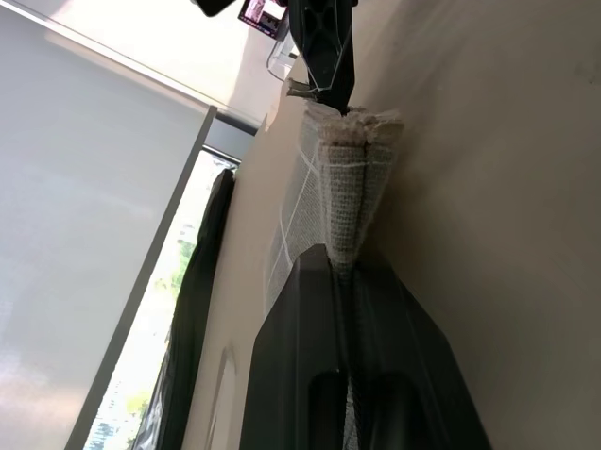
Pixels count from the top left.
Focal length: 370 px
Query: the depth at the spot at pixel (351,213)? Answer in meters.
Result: 0.074
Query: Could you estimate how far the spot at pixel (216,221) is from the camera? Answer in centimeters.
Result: 65.6
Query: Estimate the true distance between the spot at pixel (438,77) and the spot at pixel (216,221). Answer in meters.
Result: 0.532
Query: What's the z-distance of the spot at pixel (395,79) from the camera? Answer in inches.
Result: 8.4
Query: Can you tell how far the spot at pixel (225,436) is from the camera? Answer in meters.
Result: 0.285
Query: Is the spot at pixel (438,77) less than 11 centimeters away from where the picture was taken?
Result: no
